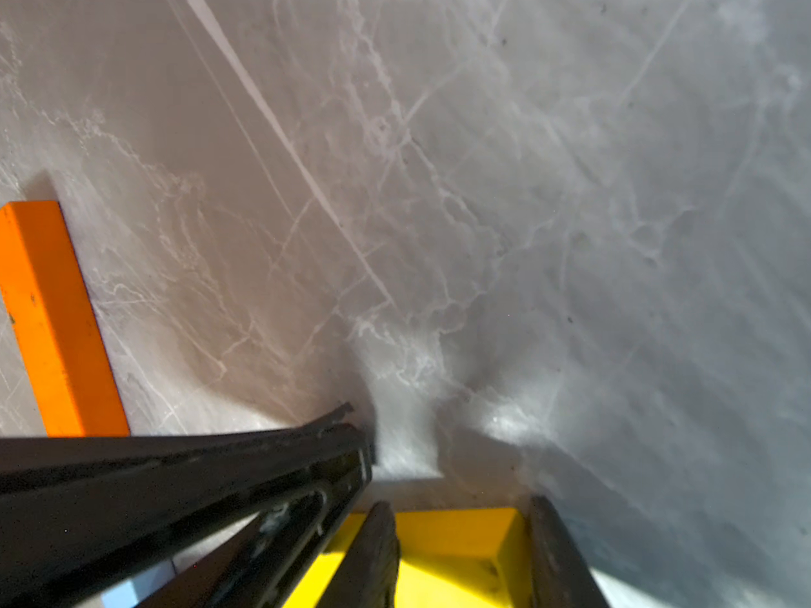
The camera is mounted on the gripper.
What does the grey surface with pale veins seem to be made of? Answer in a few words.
Marble or marble-look material
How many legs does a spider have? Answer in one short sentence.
A spider has eight legs.
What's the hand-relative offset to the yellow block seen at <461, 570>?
left 0.1cm, down 0.2cm, back 0.8cm
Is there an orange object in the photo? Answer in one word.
Yes
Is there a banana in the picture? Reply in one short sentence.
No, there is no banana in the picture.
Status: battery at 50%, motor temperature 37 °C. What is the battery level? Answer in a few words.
50%
